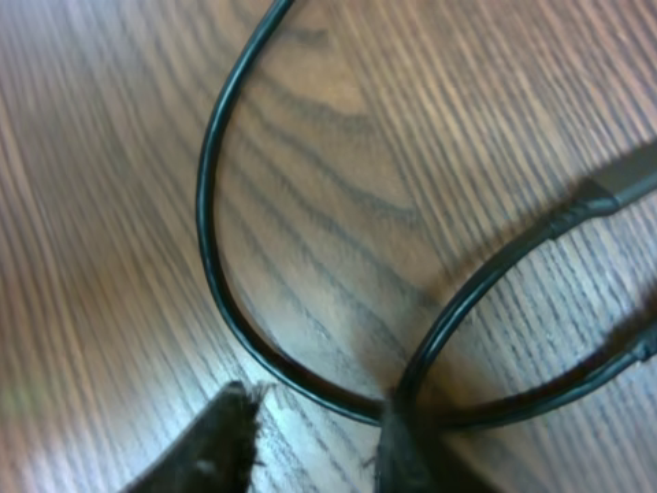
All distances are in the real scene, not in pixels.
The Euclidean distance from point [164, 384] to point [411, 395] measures 8.0cm.
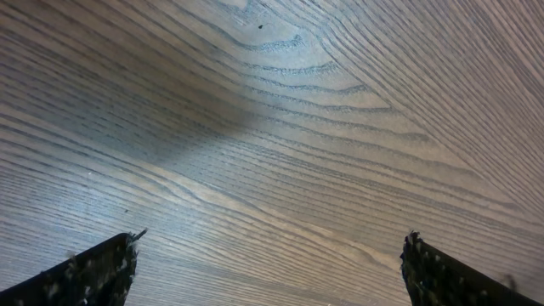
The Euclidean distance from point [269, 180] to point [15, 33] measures 17.0cm.
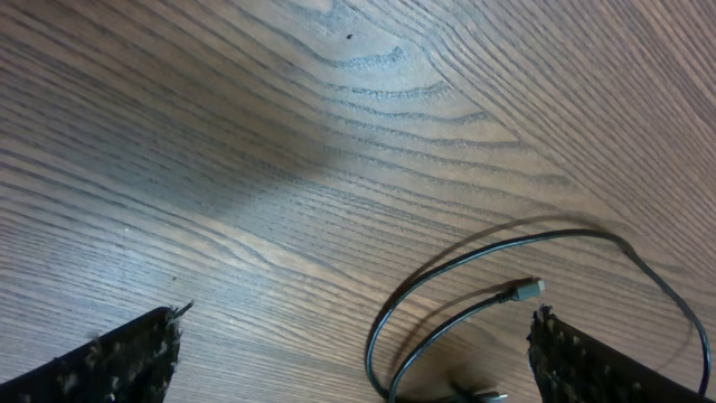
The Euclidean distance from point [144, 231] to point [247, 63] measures 9.8cm.
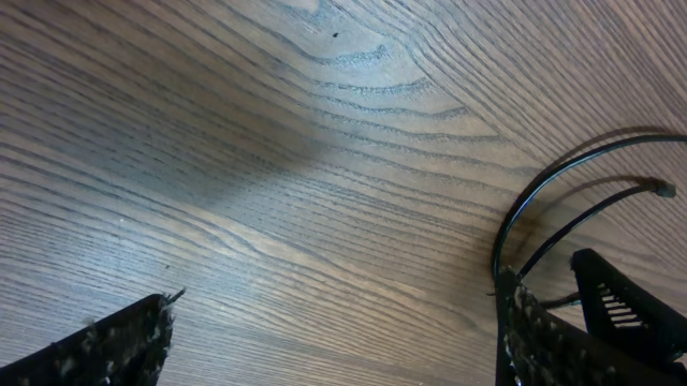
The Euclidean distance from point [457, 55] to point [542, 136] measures 8.5cm.
